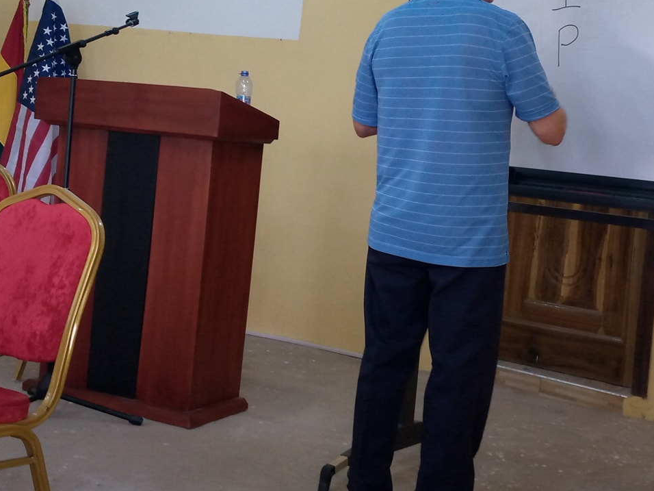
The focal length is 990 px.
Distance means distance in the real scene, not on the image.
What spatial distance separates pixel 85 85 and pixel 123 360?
3.21ft

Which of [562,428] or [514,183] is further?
[562,428]

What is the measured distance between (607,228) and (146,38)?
2.59m

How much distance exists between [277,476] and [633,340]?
176 centimetres

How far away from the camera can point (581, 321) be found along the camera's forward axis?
4152 mm

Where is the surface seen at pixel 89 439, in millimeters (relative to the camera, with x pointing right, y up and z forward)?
(-739, -599, 3204)

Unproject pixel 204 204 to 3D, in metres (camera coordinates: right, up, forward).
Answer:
(-0.41, 0.14, 3.33)

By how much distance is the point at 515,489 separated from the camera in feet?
9.99

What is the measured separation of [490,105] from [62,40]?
3.51 m

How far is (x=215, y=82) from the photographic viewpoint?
4978 millimetres

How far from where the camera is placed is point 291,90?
476cm

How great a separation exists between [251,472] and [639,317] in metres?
1.80

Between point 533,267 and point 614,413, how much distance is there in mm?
694

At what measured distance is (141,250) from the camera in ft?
11.4

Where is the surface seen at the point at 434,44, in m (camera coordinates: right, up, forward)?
(0.26, 0.49, 2.38)

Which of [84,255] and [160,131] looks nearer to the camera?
[84,255]

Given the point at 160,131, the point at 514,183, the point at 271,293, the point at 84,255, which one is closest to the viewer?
the point at 84,255

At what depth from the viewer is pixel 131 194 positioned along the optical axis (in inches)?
137

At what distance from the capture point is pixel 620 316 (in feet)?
13.4

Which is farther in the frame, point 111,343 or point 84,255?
point 111,343

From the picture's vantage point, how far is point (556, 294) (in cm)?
422

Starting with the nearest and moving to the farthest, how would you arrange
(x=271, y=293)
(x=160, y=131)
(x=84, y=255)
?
(x=84, y=255) → (x=160, y=131) → (x=271, y=293)

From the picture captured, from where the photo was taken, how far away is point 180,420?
3.38 metres
